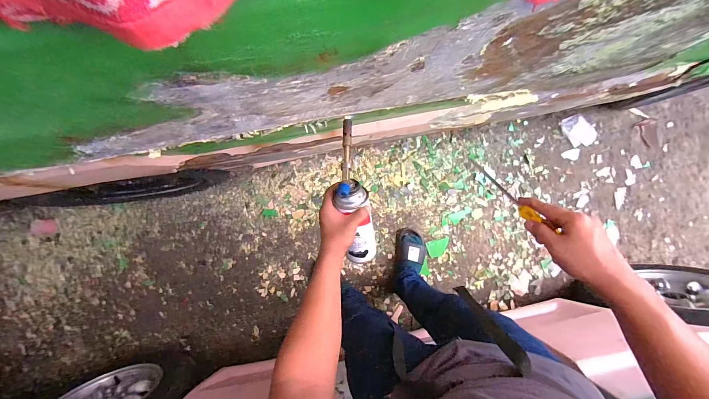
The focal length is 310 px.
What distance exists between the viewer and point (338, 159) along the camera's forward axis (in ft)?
4.033

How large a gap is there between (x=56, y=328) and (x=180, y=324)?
1.598 feet

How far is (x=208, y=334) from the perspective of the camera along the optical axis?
120.5cm

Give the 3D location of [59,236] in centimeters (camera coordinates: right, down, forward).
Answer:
(-114.7, 14.5, 119.0)

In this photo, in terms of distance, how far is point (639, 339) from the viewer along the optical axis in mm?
333

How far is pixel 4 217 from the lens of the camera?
3.728 feet

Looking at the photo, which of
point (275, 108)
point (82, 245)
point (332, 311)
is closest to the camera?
point (275, 108)

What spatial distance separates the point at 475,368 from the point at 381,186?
34.40 inches

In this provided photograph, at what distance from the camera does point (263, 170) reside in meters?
1.213

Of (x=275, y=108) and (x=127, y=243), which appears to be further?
(x=127, y=243)

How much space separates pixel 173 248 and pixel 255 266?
1.097 ft

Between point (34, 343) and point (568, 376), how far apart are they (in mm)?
1794

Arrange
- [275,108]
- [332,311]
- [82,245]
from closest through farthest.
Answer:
[275,108] → [332,311] → [82,245]

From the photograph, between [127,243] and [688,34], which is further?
[127,243]

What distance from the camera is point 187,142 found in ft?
1.669

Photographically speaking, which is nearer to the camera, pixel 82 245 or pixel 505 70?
pixel 505 70

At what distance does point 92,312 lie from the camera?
1203mm

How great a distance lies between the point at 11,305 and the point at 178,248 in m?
0.662

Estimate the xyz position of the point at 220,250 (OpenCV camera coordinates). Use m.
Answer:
(-0.532, 0.201, 1.215)

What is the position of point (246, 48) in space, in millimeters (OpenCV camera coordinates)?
(-95, -134, 271)

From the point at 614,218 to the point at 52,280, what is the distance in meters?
2.295

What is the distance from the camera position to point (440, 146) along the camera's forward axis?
1241 millimetres

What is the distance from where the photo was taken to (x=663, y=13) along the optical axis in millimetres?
372
